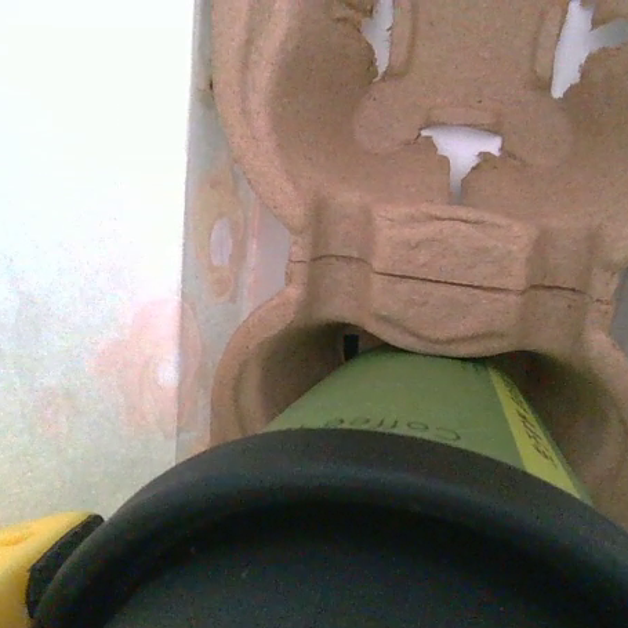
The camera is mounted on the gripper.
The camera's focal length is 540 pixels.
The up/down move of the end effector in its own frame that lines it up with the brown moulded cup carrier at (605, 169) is 5 centimeters up.
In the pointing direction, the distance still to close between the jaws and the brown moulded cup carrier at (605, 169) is 8 centimeters.
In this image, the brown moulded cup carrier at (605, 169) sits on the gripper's right.
